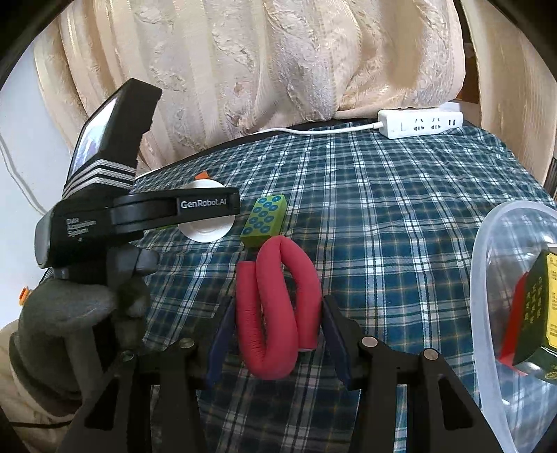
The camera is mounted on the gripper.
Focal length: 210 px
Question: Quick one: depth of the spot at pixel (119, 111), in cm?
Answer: 7.5 cm.

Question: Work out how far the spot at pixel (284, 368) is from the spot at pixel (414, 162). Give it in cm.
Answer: 27.3 cm.

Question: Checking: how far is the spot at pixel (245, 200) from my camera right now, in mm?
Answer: 264 mm.

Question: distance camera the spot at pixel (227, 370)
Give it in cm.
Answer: 12.6 cm.

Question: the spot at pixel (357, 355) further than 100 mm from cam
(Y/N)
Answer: N.

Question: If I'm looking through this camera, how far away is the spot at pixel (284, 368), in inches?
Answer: 3.5 in.

